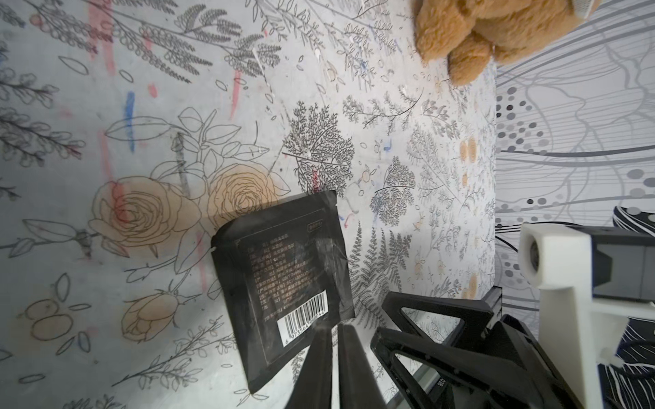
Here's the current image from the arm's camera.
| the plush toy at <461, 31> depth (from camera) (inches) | 8.5 |
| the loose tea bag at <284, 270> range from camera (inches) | 5.1 |
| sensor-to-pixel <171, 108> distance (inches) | 3.8 |
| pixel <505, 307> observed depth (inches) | 21.3 |
